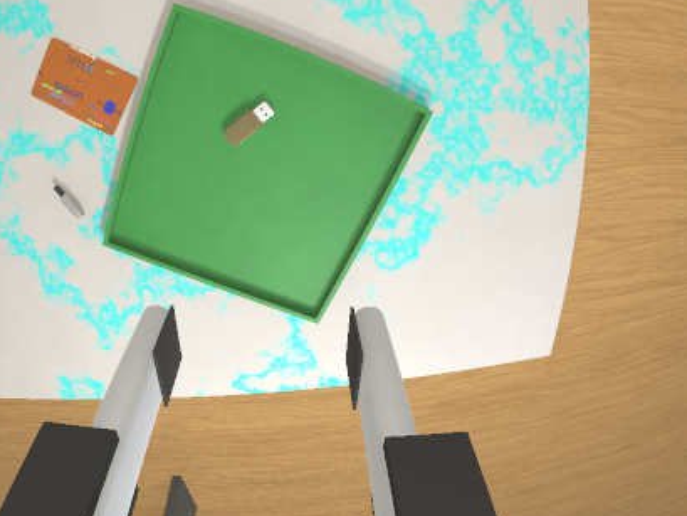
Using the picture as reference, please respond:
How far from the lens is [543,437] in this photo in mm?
1922

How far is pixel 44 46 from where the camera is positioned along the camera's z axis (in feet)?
0.910

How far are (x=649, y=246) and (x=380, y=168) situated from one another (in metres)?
1.593

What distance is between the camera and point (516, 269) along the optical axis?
41.8cm

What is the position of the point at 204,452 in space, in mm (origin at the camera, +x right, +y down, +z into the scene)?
(-585, 846, 1759)

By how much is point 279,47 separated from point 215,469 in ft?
6.393

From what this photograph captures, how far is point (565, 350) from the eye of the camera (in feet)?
5.430

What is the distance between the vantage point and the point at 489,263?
1.350ft

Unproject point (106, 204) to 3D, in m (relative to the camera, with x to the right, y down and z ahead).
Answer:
(-0.202, -0.048, 0.348)

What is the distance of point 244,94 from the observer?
31.8 centimetres

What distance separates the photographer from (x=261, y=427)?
5.571 ft

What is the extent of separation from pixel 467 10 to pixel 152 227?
313 mm

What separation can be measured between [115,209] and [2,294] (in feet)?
0.622

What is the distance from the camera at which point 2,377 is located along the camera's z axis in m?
0.431

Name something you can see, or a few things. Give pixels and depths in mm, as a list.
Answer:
- USB stick (247, 123): 322 mm
- tray (269, 185): 354 mm
- plug (69, 202): 334 mm
- card (83, 86): 298 mm
